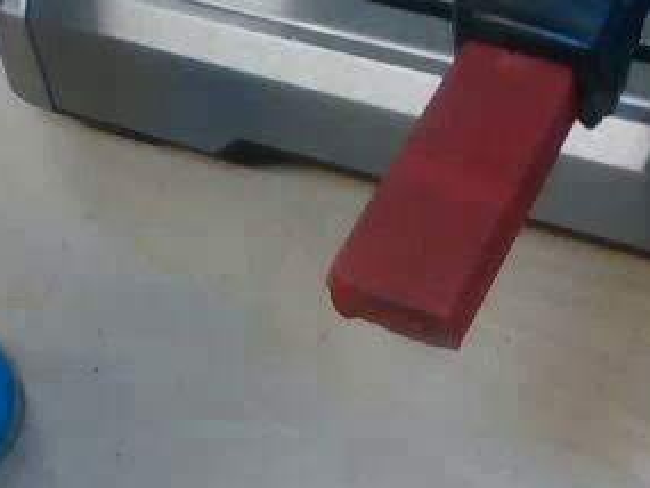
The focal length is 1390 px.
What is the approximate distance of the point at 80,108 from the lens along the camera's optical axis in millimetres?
417

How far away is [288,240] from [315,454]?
6.7 centimetres

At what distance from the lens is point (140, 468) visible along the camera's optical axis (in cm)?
38.1

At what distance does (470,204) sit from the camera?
21.7 cm

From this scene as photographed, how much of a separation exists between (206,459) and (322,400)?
0.036 m

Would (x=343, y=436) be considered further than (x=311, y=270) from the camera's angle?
No

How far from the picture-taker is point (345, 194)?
40.8cm

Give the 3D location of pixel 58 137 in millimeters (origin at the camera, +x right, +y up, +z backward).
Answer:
(-84, 34, -440)

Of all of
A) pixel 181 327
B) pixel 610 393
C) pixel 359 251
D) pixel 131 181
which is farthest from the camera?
pixel 131 181

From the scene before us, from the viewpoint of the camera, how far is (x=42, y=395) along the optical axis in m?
0.398

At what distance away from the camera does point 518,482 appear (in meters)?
0.358

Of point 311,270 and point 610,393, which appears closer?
point 610,393

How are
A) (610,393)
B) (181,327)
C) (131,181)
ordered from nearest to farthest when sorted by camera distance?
(610,393)
(181,327)
(131,181)

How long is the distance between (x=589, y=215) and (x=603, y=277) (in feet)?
0.099

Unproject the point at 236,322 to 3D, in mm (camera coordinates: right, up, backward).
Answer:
(-25, -22, -396)

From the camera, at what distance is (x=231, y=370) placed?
1.276ft

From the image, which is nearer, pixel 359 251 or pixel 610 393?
pixel 359 251

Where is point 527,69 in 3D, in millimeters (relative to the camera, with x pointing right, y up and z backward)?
(32, 27, -226)

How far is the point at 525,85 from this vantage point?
0.225 meters

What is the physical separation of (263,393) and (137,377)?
3.8cm

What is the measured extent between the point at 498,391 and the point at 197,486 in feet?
0.279

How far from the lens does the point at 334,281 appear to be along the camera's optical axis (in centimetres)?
21.7

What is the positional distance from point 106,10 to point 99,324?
8.9 centimetres
